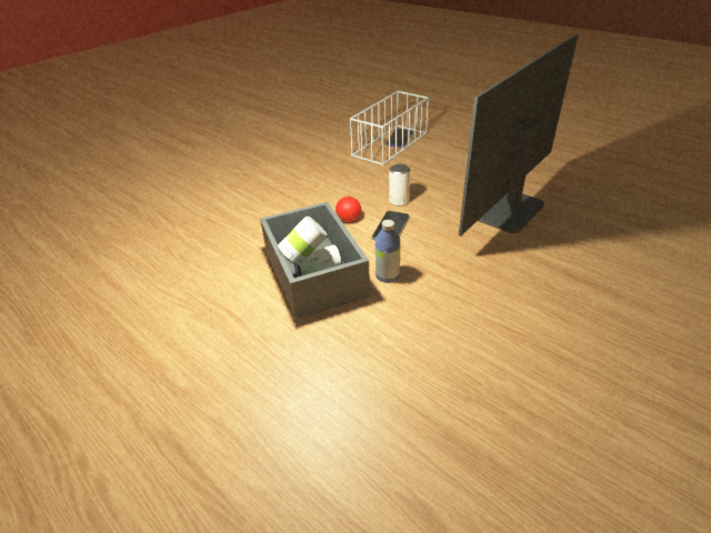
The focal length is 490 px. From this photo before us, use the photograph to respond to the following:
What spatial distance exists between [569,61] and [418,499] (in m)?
1.306

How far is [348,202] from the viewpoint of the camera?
1.487m

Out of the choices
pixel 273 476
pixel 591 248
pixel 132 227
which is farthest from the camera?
pixel 132 227

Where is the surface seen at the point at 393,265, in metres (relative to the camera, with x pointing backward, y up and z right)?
(-1.269, 0.001, 0.100)

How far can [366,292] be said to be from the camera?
4.099 ft

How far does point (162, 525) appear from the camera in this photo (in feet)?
2.749

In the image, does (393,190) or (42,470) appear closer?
(42,470)

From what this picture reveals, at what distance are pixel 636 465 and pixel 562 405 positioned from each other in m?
0.158

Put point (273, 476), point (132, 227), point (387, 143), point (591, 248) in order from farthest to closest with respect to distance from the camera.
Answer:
1. point (387, 143)
2. point (132, 227)
3. point (591, 248)
4. point (273, 476)

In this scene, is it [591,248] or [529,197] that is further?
[529,197]

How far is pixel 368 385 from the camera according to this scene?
104.7cm

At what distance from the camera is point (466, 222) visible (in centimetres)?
131.1

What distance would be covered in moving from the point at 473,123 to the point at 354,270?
43.9 centimetres

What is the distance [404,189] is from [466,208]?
32.5 cm

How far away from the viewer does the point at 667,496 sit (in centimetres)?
84.2

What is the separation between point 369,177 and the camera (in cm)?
175.0

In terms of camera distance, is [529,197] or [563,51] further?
[529,197]

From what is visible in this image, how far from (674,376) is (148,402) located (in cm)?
111.8

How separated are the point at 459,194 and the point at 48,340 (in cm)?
125.5

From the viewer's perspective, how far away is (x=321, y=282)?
3.840 feet

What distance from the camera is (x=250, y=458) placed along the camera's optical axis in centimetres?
92.8

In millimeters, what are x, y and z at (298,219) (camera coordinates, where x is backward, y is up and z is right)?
(-1387, 134, -163)

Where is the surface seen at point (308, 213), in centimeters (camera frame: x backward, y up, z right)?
(-138.9, 15.0, -13.4)
